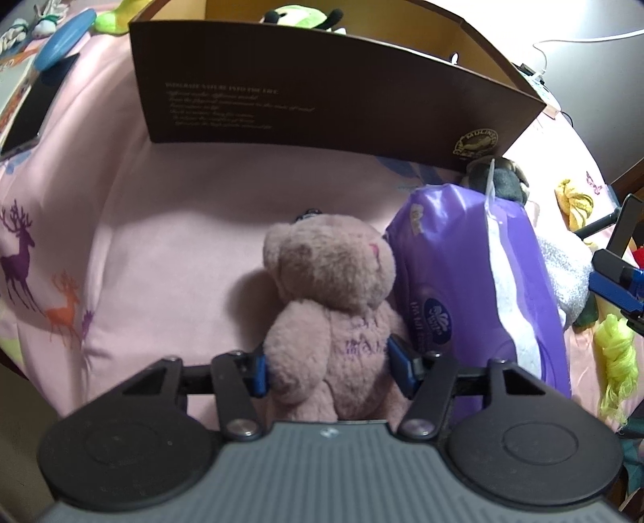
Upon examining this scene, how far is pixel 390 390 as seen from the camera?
0.123 m

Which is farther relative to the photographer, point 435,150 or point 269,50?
point 435,150

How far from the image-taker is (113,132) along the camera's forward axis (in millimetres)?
203

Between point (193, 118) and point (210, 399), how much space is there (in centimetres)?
18.8

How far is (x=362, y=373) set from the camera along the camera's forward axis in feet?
0.390

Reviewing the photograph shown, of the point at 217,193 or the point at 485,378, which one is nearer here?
the point at 485,378

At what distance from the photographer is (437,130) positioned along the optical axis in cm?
21.5

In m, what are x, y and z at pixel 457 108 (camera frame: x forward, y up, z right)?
(0.189, 0.119, 0.095)

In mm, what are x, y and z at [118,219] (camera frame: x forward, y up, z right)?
(170, 33, -150)

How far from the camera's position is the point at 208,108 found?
6.89 inches

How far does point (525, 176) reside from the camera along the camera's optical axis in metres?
0.236

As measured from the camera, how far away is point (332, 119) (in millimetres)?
200

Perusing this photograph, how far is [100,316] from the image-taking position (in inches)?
5.62

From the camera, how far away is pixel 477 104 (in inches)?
7.23

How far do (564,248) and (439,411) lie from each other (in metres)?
0.205

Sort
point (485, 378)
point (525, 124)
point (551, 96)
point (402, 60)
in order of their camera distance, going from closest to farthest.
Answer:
point (485, 378) → point (402, 60) → point (525, 124) → point (551, 96)

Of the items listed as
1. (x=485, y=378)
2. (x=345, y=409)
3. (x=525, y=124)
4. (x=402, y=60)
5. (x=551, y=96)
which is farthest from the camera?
(x=551, y=96)

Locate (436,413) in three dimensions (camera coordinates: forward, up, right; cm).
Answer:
(6.4, -3.6, 2.6)

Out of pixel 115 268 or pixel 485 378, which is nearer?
pixel 485 378

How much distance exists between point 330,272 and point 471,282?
0.069 metres

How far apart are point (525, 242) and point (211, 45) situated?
22.7cm

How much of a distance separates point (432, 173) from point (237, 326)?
216 millimetres

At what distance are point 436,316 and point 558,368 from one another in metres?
0.089
